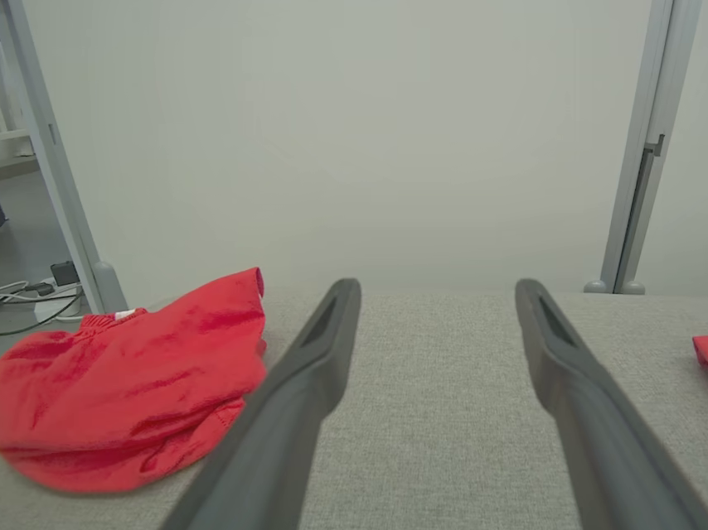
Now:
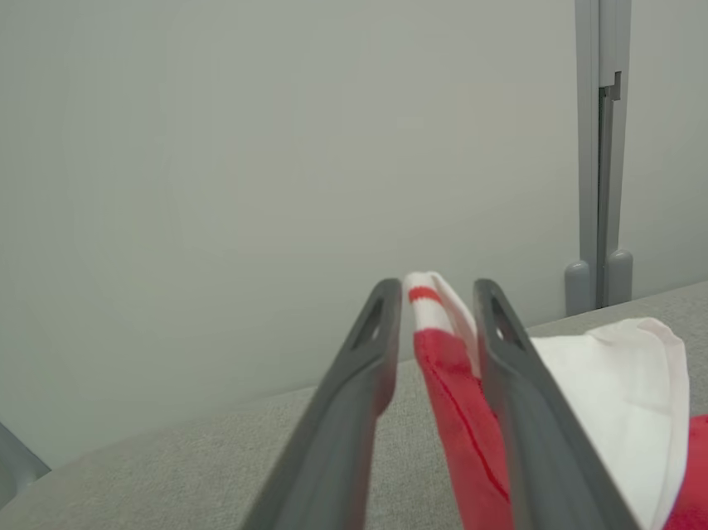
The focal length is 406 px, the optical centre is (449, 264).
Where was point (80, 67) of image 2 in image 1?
[284, 40]
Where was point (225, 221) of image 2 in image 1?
[341, 172]
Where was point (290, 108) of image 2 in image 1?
[413, 104]
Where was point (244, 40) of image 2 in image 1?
[398, 51]
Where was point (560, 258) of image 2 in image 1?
[582, 274]
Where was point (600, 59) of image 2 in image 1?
[650, 122]
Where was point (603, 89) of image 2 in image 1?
[647, 146]
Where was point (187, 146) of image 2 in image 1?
[334, 112]
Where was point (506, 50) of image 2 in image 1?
[579, 100]
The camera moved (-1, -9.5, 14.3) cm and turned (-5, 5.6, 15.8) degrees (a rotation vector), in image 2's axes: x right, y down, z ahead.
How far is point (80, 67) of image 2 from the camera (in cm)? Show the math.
In image 1: (284, 40)
Lens distortion: too large to triangulate
Estimated depth ≈ 40.5 cm
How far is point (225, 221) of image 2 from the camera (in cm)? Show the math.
In image 1: (341, 172)
Lens distortion: small
Without the rotation = (341, 172) rotated by (5, -5.6, -15.8) degrees = (267, 171)
Disparity in y = 171 - 221 = -50 px
Pixels from centre = 171 - 264 = -93 px
Depth = (focal length · move down - pixels from centre · move ahead) / disparity = (406 · (-9.5) - (-93) · 14.3) / (-50) = (-3857 - (-1329.9)) / (-50) = -2527.1 / (-50) = 50.5 cm
